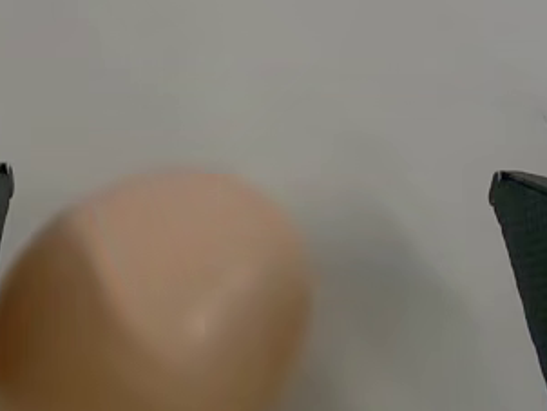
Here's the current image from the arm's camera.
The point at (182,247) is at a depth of 3.9 inches.
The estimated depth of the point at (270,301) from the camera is 4.0 inches.
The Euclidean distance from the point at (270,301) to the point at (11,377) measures 1.4 inches.
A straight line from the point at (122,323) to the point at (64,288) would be 0.3 inches long.
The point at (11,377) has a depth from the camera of 3.5 inches.
